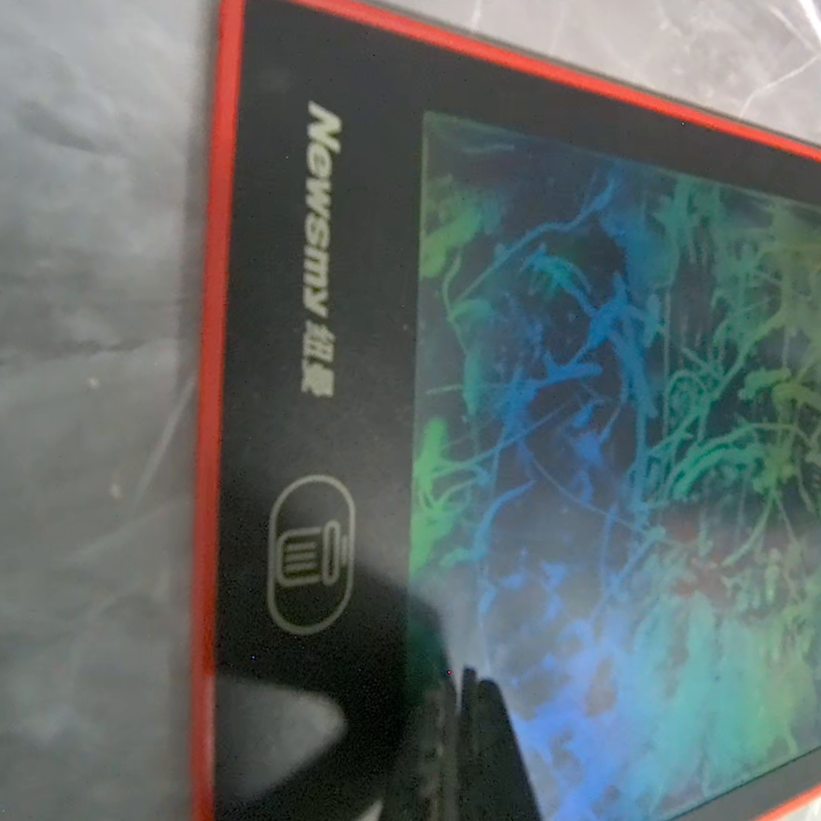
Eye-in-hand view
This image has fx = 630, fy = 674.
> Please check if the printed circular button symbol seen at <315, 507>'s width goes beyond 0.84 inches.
No
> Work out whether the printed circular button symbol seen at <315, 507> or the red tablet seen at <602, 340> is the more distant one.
The red tablet is more distant.
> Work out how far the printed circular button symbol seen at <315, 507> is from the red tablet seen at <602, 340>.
They're about 2 inches apart.
